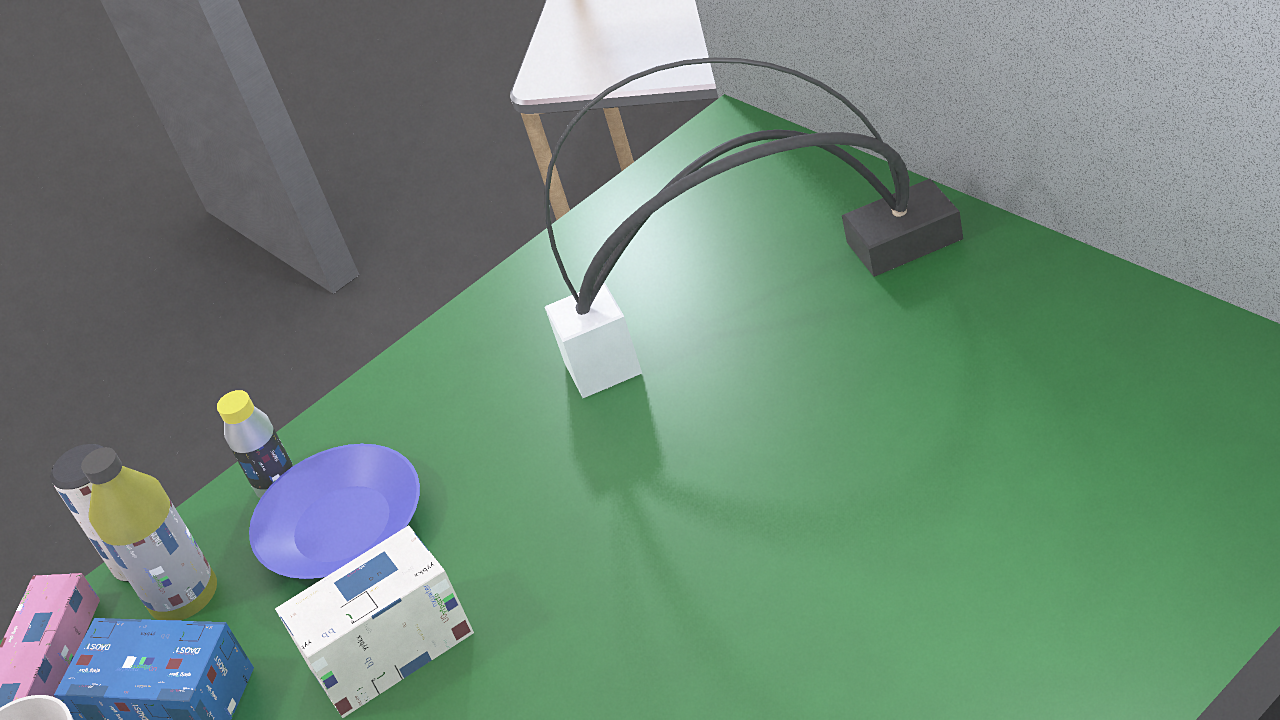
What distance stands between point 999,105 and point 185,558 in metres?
0.831

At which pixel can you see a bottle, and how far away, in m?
(147, 538), 1.487 m

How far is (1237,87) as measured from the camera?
1.381 meters

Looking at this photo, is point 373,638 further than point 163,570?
No

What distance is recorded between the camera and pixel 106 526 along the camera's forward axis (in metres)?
1.474

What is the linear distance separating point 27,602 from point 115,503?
0.545 feet

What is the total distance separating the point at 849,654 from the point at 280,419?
6.516ft

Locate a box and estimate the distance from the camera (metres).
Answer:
[155,671], 1.427 metres

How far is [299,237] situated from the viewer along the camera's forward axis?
3342mm

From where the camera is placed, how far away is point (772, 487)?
1.506 metres

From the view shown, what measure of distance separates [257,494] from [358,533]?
12.8cm

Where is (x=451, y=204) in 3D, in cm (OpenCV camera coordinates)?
(-37.8, -31.2, 353.3)

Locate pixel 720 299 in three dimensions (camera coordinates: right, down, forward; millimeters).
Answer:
(78, -58, 1700)

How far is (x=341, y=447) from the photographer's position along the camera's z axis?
5.359 feet

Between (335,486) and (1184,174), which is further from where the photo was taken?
(335,486)

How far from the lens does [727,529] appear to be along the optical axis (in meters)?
1.483

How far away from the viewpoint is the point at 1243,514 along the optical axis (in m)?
1.372

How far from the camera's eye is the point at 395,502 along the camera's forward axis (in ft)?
5.208

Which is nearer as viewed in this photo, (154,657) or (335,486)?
(154,657)
